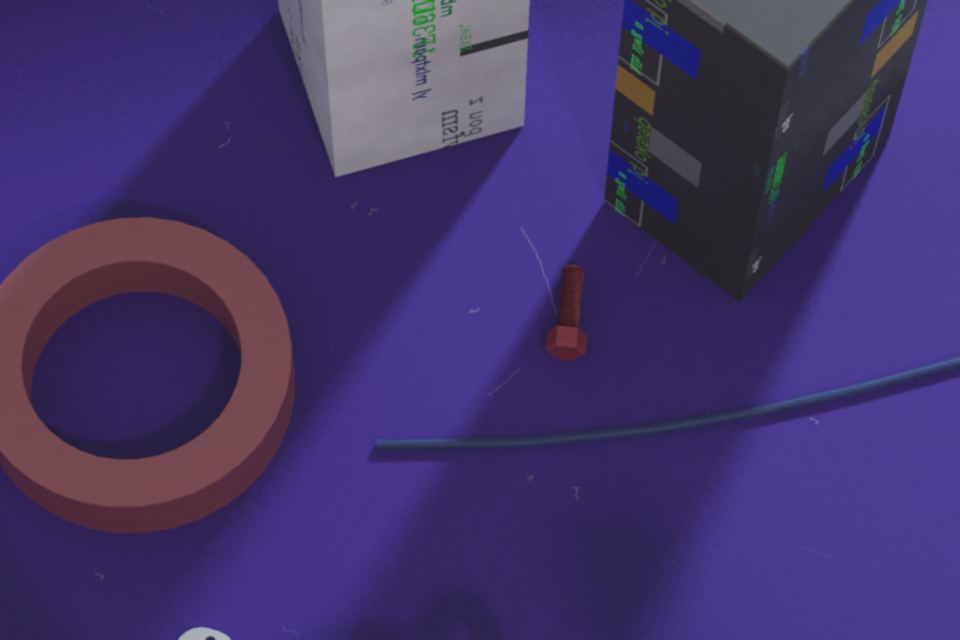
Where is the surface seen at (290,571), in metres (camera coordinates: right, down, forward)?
(-0.065, 0.086, 0.952)

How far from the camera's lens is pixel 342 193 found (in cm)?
101.6

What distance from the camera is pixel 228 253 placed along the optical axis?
38.50 inches

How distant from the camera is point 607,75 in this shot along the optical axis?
103.9 centimetres

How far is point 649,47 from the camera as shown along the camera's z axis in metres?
0.904

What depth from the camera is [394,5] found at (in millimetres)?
927

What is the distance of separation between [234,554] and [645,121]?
0.204 metres

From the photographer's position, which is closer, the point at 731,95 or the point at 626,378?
the point at 731,95

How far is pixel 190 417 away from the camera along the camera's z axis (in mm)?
977

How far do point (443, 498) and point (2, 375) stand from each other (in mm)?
158

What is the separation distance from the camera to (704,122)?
915 millimetres

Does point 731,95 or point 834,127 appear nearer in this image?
point 731,95

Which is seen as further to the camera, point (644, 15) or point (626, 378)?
point (626, 378)

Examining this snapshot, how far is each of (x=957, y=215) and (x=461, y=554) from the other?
0.736 feet

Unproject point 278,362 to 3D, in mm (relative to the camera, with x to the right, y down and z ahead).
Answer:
(-70, 15, 960)

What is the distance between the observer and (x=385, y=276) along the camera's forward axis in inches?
39.43
